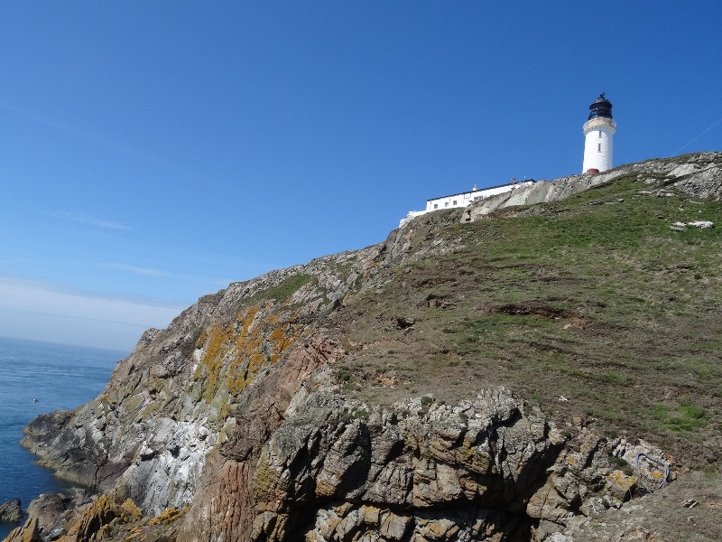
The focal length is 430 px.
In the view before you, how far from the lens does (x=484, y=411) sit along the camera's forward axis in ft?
47.5

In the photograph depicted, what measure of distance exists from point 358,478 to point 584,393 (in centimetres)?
874

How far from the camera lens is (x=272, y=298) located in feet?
179

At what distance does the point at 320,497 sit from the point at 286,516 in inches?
50.7

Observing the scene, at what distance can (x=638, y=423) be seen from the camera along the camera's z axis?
14391mm

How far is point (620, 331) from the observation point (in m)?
20.0

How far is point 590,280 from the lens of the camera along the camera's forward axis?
24641 millimetres

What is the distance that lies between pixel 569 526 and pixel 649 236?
2318 centimetres

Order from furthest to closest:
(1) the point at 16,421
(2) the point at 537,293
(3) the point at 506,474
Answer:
(1) the point at 16,421, (2) the point at 537,293, (3) the point at 506,474

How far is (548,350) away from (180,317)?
6459 centimetres

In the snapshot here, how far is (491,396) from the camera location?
49.9ft

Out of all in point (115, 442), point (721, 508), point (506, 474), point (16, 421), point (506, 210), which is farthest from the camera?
point (16, 421)

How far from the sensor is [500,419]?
14422 mm

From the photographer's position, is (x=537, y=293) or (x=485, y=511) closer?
(x=485, y=511)

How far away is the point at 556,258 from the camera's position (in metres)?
27.9

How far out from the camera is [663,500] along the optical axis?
38.9 ft

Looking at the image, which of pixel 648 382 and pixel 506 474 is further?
pixel 648 382

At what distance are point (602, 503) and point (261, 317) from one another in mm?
40666

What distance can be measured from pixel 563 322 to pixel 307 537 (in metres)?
14.9

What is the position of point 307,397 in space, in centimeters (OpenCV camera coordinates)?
(-210, 495, 1681)

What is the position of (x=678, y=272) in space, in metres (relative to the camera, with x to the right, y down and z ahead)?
(17.90, 0.08, 24.30)

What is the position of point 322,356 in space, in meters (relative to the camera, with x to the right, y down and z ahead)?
(-1.81, 4.02, 20.31)

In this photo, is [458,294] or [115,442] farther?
[115,442]
